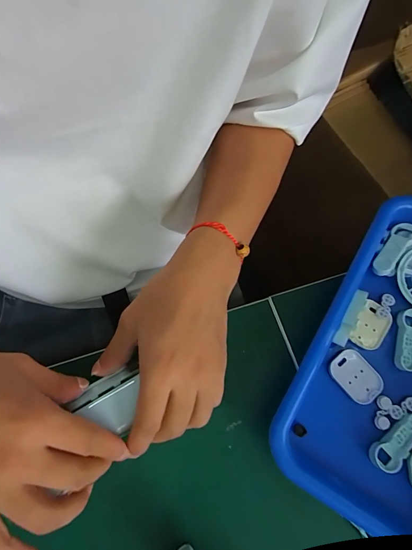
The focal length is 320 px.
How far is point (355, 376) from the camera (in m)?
0.254
